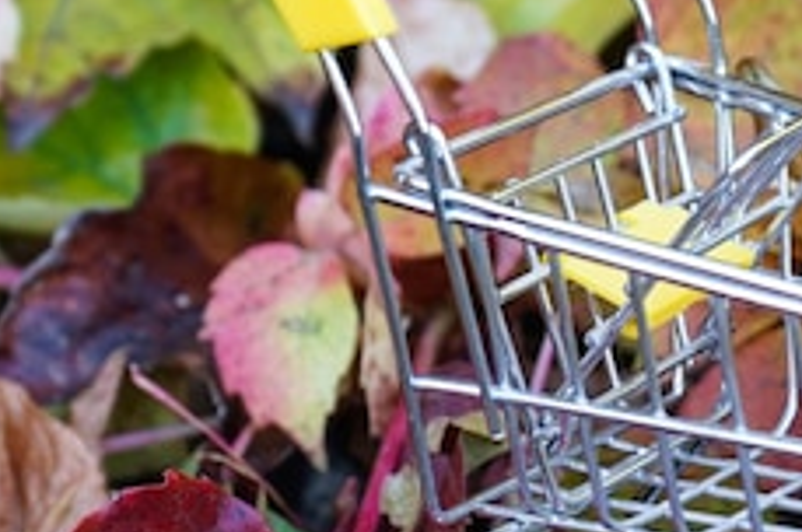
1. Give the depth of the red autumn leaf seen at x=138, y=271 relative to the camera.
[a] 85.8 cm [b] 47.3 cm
b
